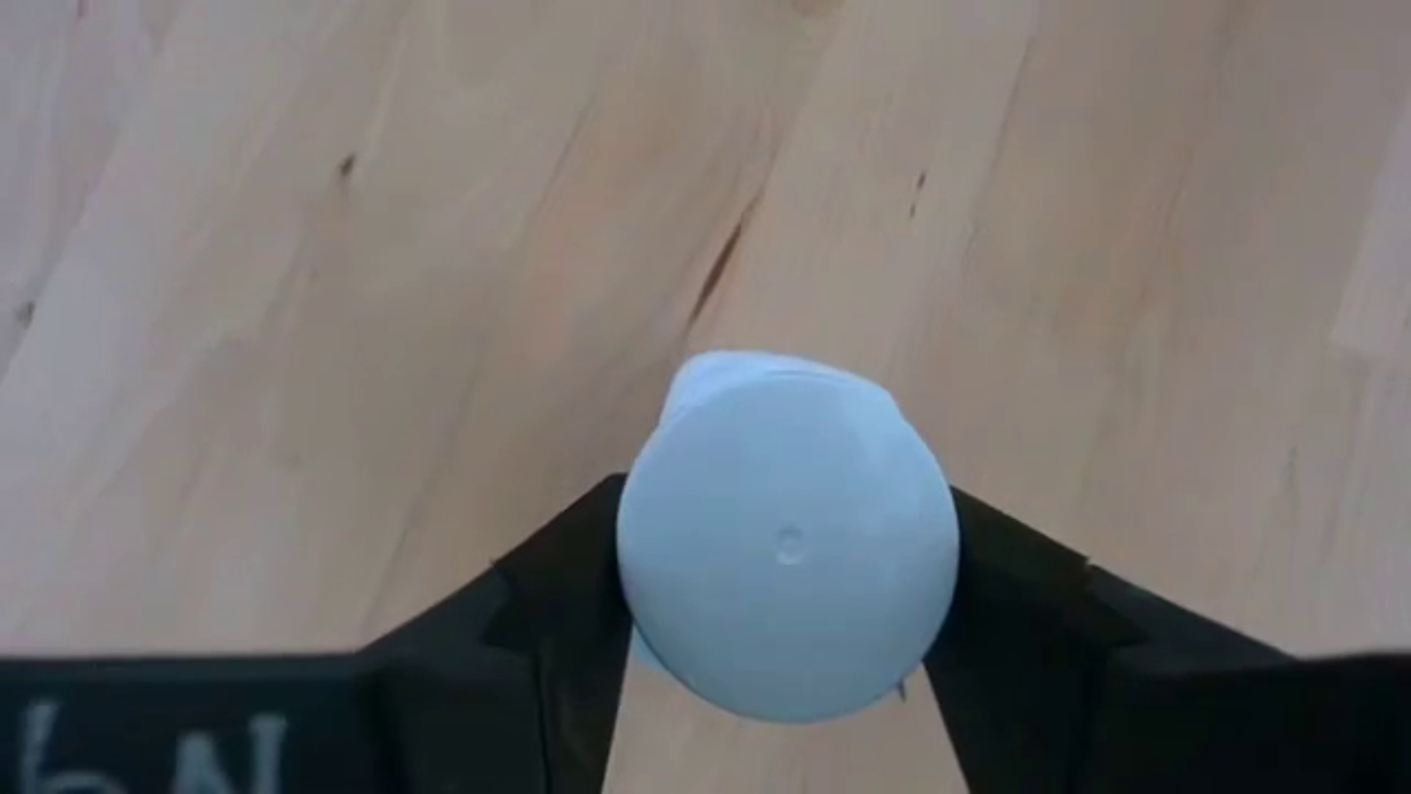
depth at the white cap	80mm.
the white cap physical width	39mm.
